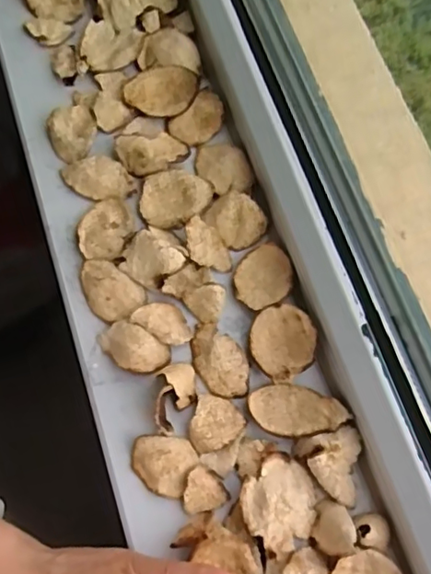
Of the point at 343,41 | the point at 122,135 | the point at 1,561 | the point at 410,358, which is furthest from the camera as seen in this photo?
the point at 343,41

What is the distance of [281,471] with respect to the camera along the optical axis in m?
0.347

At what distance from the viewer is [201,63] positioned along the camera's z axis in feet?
1.564

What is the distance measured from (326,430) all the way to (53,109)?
12.04 inches

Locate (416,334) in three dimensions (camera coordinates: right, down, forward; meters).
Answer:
(0.124, 0.030, 0.354)

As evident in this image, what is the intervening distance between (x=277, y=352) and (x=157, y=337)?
0.082 metres

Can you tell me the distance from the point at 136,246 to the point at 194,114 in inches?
4.87

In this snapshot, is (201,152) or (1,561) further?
(201,152)

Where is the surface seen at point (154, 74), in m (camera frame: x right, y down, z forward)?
(-0.048, -0.166, 0.464)

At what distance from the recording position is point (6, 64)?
470 mm

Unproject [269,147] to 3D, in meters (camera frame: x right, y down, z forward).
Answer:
(0.039, -0.100, 0.426)

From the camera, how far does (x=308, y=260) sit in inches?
15.22

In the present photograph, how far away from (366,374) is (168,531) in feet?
0.504

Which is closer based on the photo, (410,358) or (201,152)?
(410,358)

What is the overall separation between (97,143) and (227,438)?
24.2 cm

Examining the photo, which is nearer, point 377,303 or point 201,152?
point 377,303

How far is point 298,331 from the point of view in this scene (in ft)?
1.255

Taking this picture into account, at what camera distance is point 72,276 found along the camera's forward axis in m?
0.400

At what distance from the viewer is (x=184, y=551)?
1.062ft

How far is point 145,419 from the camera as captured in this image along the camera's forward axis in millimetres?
361

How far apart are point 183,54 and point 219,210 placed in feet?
0.471

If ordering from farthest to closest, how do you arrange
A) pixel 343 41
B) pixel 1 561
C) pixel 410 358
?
pixel 343 41
pixel 410 358
pixel 1 561

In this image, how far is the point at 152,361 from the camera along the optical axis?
37.3 cm
